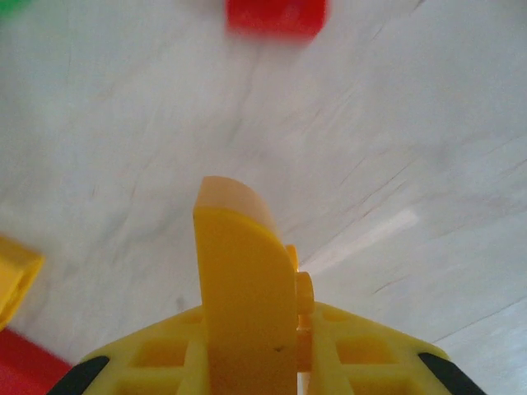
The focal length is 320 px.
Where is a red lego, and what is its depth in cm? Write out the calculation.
Position in the image: (281, 18)
Opposite edges: (227, 19), (325, 19)
Size in the image = 325 - 227 = 98 px
Real size ≈ 3.1 cm
Distance from the camera = focal length * real size / size in the image = 320 * 3.1 / 98 = 10.1 cm
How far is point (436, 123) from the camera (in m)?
0.13
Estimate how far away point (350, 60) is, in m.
0.12
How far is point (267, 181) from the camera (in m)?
0.13
